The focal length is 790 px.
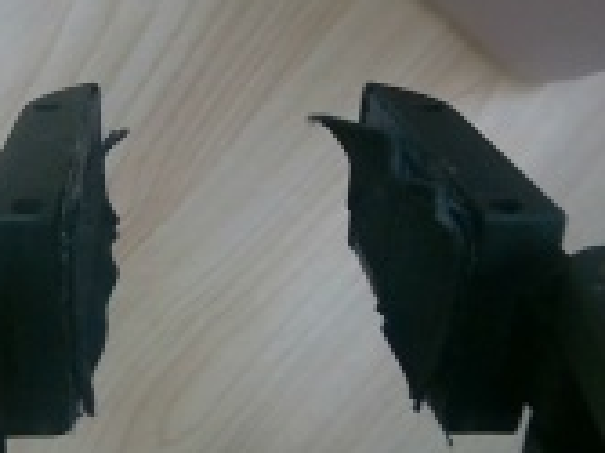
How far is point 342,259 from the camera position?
0.25 m

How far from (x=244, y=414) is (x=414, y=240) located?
16.3 centimetres

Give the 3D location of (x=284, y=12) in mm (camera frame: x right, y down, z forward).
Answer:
(-6, -67, 244)

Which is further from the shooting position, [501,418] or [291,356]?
[291,356]

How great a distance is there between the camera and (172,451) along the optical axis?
0.795ft

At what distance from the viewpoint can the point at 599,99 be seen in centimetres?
26.4

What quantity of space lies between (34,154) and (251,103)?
156mm

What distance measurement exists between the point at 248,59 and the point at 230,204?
46 millimetres

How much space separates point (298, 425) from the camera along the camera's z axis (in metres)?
0.25

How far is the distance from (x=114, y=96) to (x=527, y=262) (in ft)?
0.58

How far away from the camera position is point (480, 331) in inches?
3.43

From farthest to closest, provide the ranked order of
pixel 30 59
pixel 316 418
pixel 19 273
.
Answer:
pixel 316 418 → pixel 30 59 → pixel 19 273

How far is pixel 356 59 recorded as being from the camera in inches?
9.80

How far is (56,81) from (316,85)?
0.08 m

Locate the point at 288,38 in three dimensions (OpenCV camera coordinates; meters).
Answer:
(-0.005, -0.059, 0.245)

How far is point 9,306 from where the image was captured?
79mm

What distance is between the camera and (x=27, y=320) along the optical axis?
3.14 inches

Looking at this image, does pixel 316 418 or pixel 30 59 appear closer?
pixel 30 59

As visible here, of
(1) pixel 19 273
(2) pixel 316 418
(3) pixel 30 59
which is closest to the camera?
(1) pixel 19 273

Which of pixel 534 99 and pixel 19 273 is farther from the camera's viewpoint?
pixel 534 99

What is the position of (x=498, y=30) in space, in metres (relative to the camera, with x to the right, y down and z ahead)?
(0.055, -0.056, 0.231)

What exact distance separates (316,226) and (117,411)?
84 millimetres

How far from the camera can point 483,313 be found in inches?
3.40
